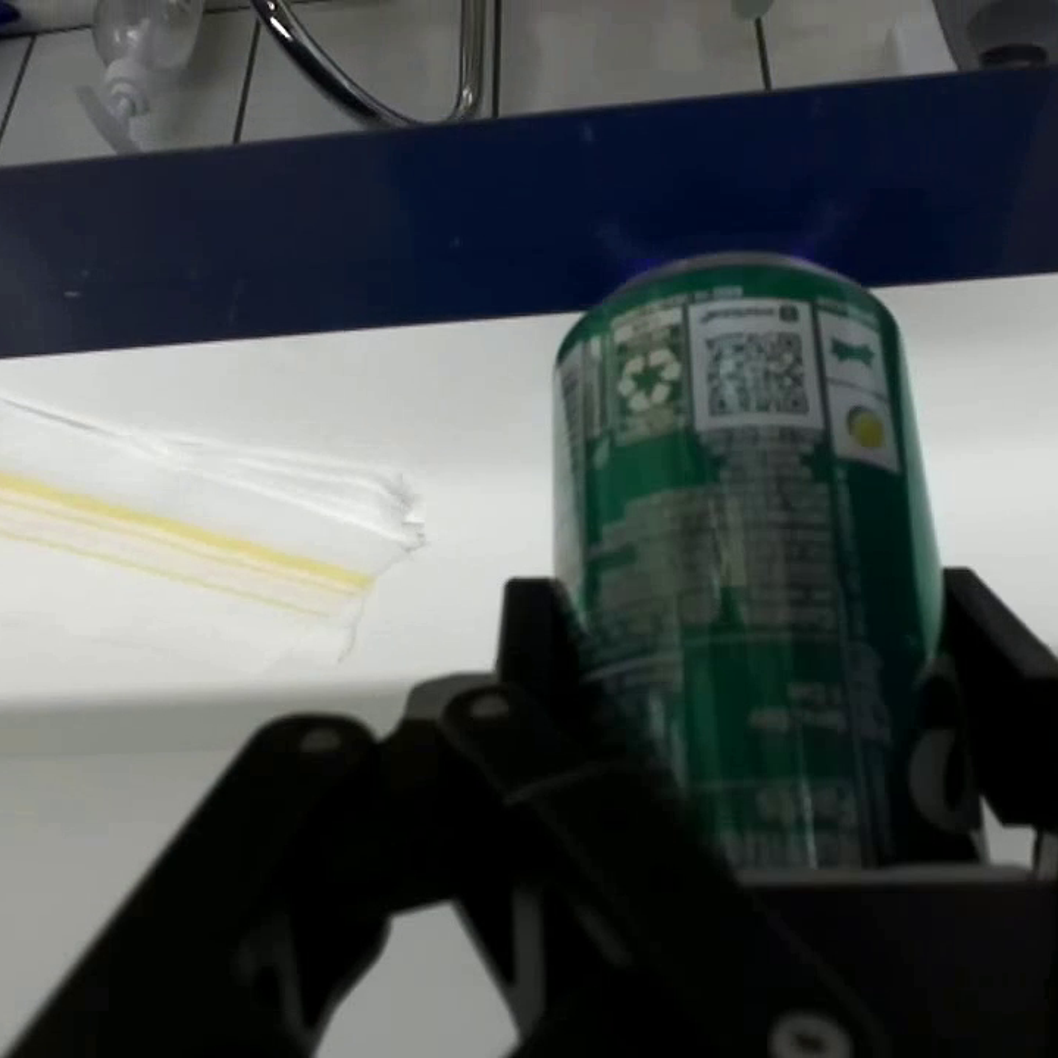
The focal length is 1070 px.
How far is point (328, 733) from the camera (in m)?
0.117
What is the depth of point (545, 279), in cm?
27.1
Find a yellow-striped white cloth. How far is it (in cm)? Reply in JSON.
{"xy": [202, 548], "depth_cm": 36.8}
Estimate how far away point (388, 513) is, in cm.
34.9
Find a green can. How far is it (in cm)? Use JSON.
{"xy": [750, 578], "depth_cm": 13.5}
